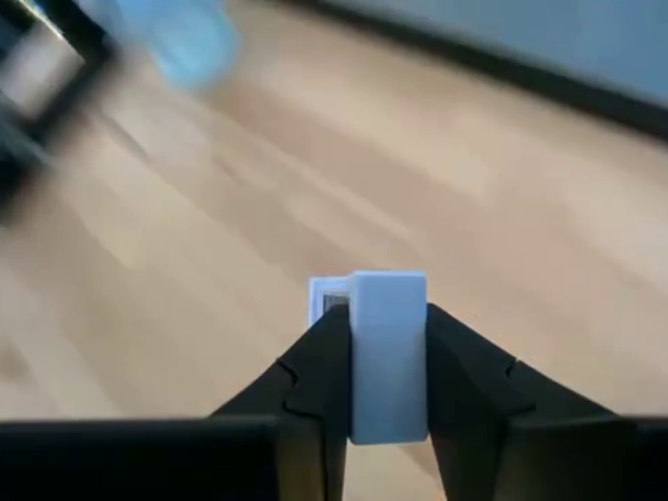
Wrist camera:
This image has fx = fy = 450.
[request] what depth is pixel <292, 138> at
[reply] 0.462 meters
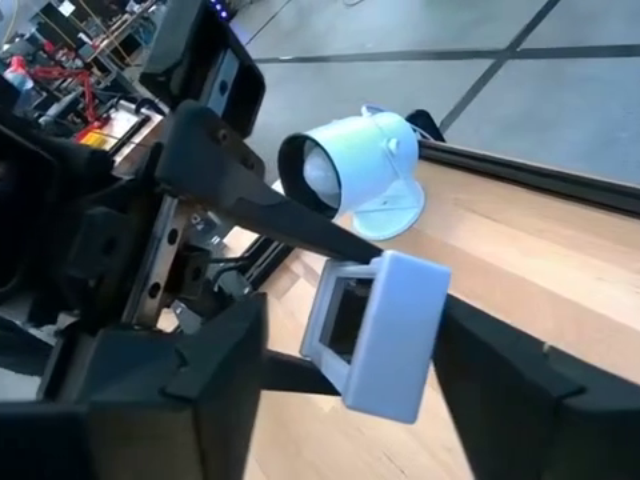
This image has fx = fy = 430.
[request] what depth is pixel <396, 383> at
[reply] 0.092 meters
